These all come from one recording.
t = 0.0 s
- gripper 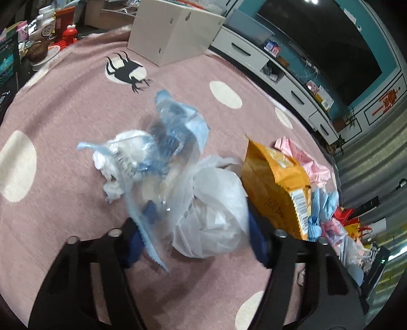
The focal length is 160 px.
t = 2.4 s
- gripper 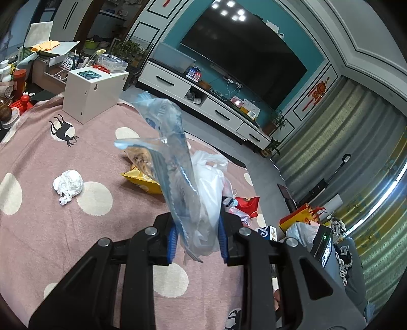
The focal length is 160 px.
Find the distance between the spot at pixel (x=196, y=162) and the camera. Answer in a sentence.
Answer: The distance between the camera and the spot at pixel (x=196, y=162) comes out to 113 millimetres.
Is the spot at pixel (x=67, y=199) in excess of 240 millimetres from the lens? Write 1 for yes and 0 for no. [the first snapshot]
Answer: 0
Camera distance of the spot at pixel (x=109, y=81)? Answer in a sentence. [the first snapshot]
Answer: The spot at pixel (x=109, y=81) has a depth from the camera of 166 millimetres.
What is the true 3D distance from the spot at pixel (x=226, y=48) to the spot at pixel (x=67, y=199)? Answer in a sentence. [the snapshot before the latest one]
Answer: The spot at pixel (x=226, y=48) and the spot at pixel (x=67, y=199) are 1772 millimetres apart.
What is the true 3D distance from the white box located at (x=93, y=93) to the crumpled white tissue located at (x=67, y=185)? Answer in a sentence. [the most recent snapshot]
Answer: The distance separating the white box located at (x=93, y=93) and the crumpled white tissue located at (x=67, y=185) is roughly 223 millimetres.
